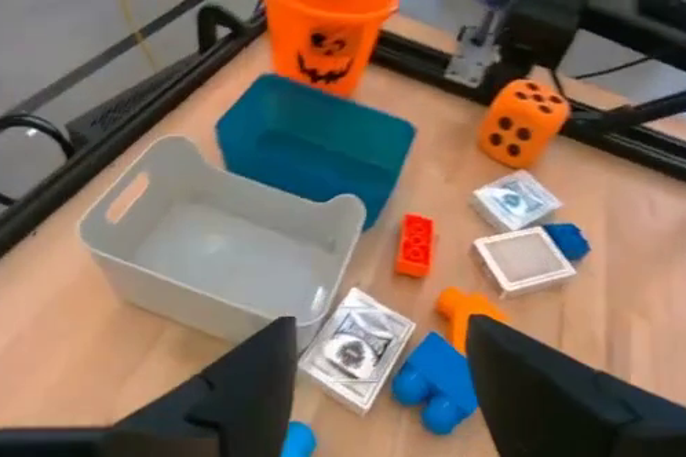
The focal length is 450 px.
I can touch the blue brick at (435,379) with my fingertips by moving 6.7 centimeters to the right, 15.7 centimeters down and 19.8 centimeters forward.
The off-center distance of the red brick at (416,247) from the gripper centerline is 6.7 centimeters to the right.
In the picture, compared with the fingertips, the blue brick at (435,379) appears lower.
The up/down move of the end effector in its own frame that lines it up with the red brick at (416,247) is 9.0 centimeters down.
